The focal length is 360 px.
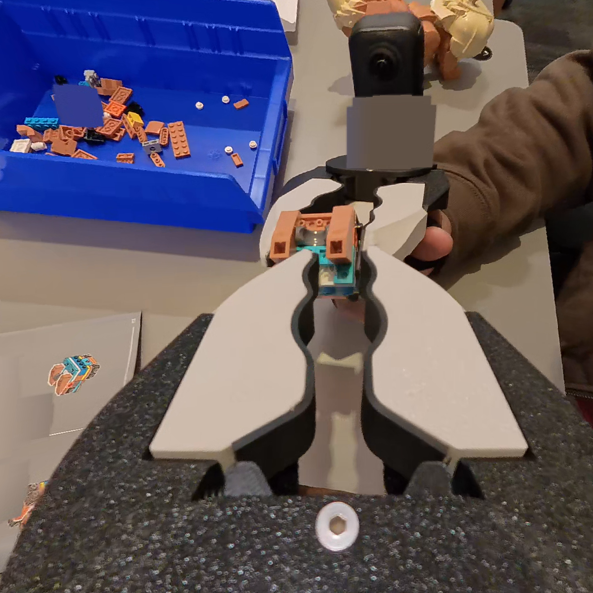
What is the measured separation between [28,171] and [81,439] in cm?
30.4

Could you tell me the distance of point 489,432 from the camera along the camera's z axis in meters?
0.063

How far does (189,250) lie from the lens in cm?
36.4

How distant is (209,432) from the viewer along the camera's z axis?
70 mm

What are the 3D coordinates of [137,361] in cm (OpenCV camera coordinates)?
(-13.0, 5.4, 32.9)

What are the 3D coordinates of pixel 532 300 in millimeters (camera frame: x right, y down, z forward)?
(228, 4, 322)

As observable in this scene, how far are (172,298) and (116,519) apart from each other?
0.988 ft

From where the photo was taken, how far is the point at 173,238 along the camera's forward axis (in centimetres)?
37.0

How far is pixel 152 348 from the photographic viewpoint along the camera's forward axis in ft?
1.088

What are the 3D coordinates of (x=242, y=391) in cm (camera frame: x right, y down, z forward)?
(-1.0, 1.9, 7.7)

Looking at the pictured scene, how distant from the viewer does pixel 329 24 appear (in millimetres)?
474

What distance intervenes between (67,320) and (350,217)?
0.303m

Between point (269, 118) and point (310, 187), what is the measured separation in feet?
0.592

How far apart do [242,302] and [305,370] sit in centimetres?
3.1

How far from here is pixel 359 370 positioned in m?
0.312

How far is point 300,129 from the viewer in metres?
0.412

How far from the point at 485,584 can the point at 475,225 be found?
0.303 metres

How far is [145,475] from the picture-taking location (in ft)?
0.212
